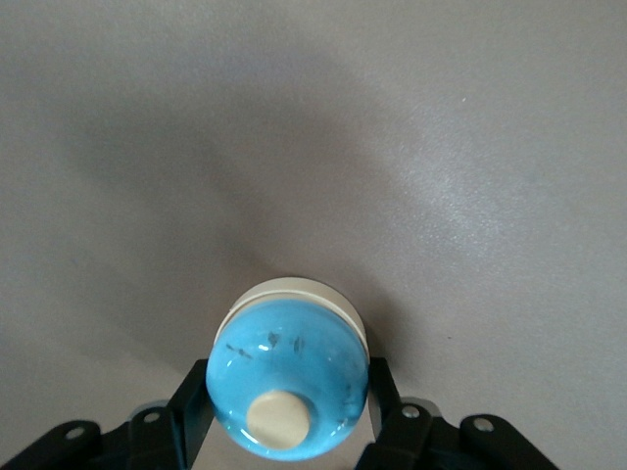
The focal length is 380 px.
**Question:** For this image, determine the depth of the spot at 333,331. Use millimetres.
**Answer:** 130 millimetres

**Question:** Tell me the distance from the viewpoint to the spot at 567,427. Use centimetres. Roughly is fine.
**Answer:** 16 centimetres

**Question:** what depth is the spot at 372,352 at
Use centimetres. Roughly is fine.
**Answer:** 16 centimetres

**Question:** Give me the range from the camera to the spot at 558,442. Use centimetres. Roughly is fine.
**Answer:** 16 centimetres

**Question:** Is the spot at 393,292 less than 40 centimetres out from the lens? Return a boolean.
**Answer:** true

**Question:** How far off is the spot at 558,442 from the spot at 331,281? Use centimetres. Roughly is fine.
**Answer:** 12 centimetres

